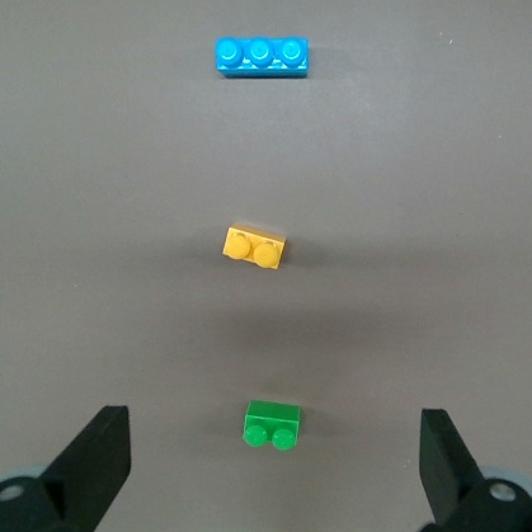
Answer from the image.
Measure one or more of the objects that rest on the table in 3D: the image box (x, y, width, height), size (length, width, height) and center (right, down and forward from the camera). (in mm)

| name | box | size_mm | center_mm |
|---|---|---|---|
| blue toy brick | [215, 37, 94, 40] | [90, 36, 50] | [-3, -217, 508] |
| yellow toy brick | [222, 225, 64, 44] | [62, 32, 52] | [-12, -23, 551] |
| green toy brick | [244, 401, 57, 50] | [63, 33, 48] | [8, 185, 597] |

